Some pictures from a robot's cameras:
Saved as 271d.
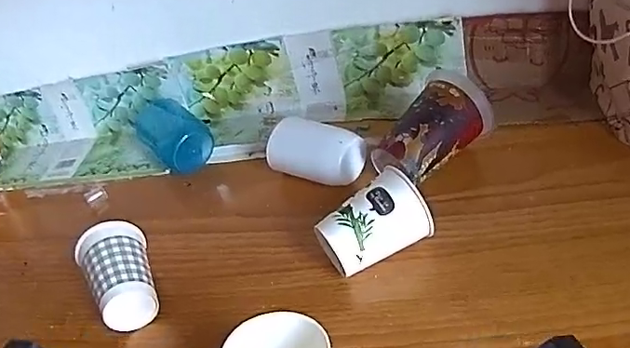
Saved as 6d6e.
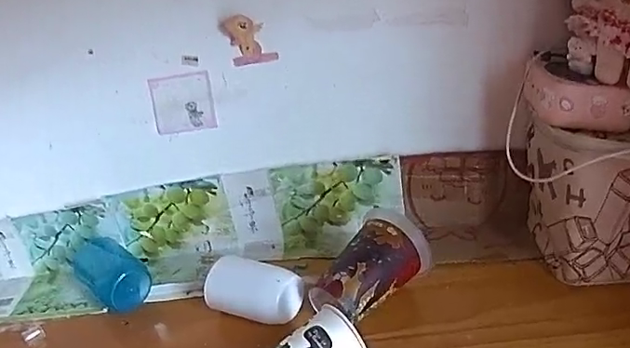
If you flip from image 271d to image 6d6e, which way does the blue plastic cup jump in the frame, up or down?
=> down
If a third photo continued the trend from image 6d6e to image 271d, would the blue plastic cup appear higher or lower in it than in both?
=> higher
